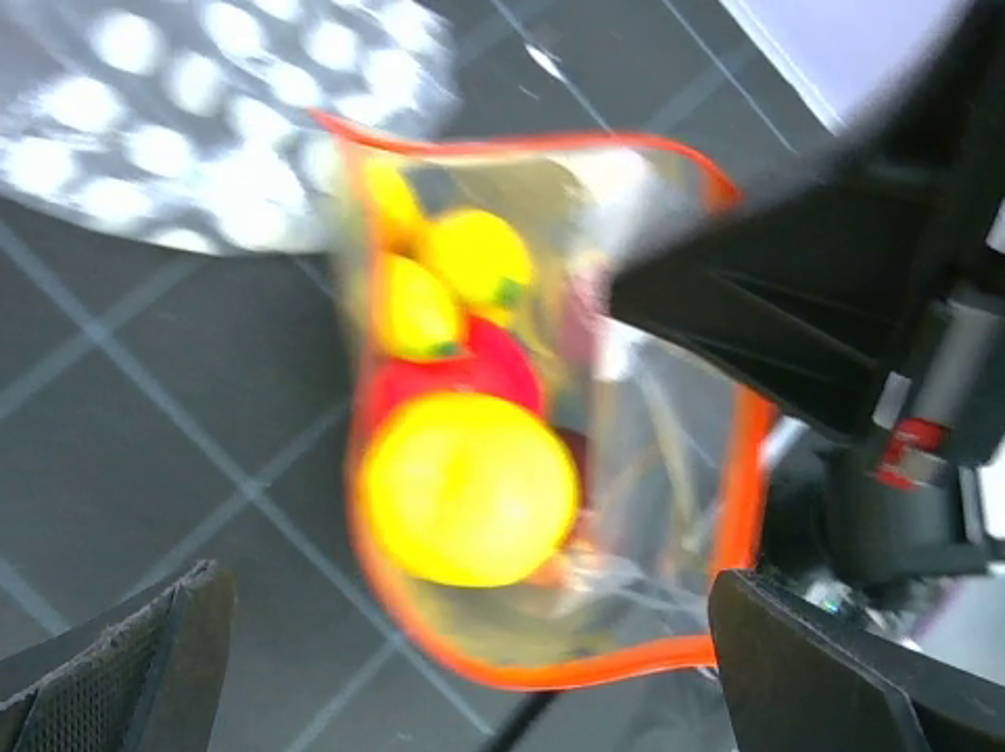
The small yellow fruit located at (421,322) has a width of 3cm.
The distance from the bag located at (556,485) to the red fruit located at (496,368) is 5cm.
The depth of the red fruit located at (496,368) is 30cm.
